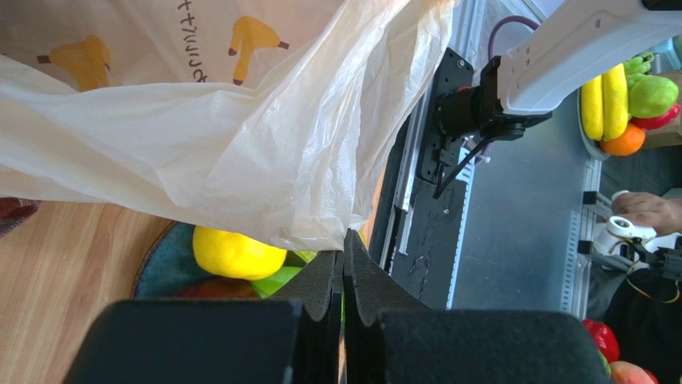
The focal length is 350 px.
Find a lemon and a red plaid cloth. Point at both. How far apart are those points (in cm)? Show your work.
Lemon: at (233, 256), depth ~ 25.7 cm
Red plaid cloth: at (17, 208), depth ~ 21.1 cm
Difference in the image plane ~ 12.4 cm
Depth difference = 25.7 - 21.1 = 4.6 cm
Straight-line distance = sqrt(difference in the image plane**2 + depth difference**2) = sqrt(12.4**2 + 4.6**2) = 13.2 cm
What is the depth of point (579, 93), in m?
0.703
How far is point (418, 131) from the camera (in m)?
0.469
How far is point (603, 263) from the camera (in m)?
0.781
